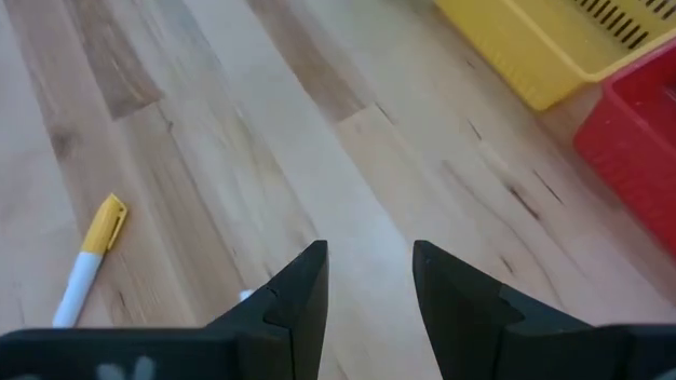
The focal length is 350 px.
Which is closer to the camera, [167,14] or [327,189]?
[327,189]

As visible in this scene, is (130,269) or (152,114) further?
(152,114)

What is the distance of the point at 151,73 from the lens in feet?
0.870

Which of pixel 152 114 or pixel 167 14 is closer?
pixel 152 114

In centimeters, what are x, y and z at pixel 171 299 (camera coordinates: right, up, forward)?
(-9.9, -6.5, 20.7)

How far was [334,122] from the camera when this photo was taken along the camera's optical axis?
0.815 feet

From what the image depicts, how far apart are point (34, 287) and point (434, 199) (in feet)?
0.833

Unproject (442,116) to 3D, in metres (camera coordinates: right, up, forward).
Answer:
(0.074, 0.053, 0.250)

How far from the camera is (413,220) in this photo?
0.223 m

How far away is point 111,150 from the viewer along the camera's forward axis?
0.242 meters

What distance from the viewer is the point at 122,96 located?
258mm

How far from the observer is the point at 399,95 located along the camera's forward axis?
256 mm

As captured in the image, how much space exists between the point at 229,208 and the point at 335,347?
107 mm

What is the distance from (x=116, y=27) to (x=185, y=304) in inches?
9.15

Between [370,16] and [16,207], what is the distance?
0.288 metres

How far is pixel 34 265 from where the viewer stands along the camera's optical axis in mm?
214

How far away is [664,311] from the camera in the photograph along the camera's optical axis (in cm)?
20.2

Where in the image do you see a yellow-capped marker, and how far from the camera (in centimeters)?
(90, 255), 20.6 centimeters
